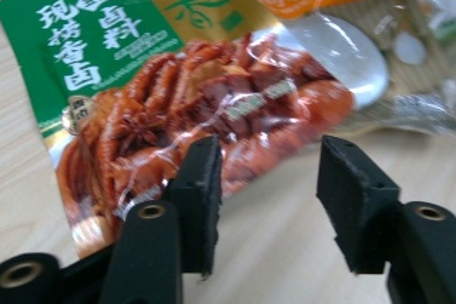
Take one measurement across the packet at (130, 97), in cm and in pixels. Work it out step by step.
Physical span: about 15.5 cm
Endpoints: (41, 128), (284, 46)
Span in the image = sqrt((284 - 41)^2 + (128 - 46)^2) = 256 px
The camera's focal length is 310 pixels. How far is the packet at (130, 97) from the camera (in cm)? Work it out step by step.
Distance = focal length * physical span / span in the image = 310 * 15.5 / 256 = 18.8 cm
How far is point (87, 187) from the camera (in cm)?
16.7
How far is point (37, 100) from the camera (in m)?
0.195
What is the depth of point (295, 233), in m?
0.167
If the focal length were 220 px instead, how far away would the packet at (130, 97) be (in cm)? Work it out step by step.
Distance = focal length * physical span / span in the image = 220 * 15.5 / 256 = 13.3 cm
